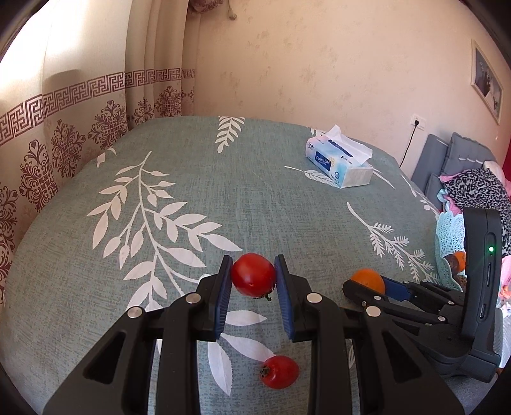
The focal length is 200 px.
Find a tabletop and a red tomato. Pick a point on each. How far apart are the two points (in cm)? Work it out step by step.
Tabletop: pixel (262, 204), depth ≈ 27.0 cm
Red tomato: pixel (253, 274), depth ≈ 10.9 cm
Offset across the image ≈ 4.7 cm
Depth offset = 27.0 − 10.9 = 16.1 cm
Straight-line distance = √(offset across the image² + depth offset²) = √(4.7² + 16.1²) = 16.8 cm
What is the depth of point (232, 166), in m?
0.335
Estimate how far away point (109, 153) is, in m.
0.318
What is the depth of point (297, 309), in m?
0.075
